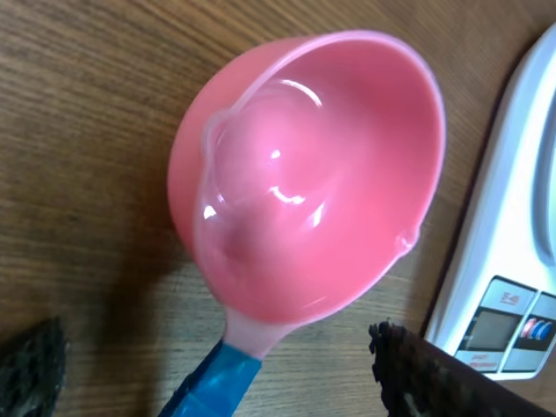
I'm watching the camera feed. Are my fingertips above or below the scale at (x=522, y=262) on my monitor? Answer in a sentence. The fingertips appear below the scale at (x=522, y=262) in the frame.
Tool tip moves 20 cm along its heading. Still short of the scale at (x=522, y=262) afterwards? No.
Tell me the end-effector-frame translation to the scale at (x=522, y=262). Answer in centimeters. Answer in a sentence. Measured from the fingertips in the gripper's own frame, the scale at (x=522, y=262) lies 15.7 cm to the right, 3.9 cm down and 9.3 cm forward.
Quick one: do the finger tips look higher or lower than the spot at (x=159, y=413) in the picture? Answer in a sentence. The finger tips are higher in the picture.
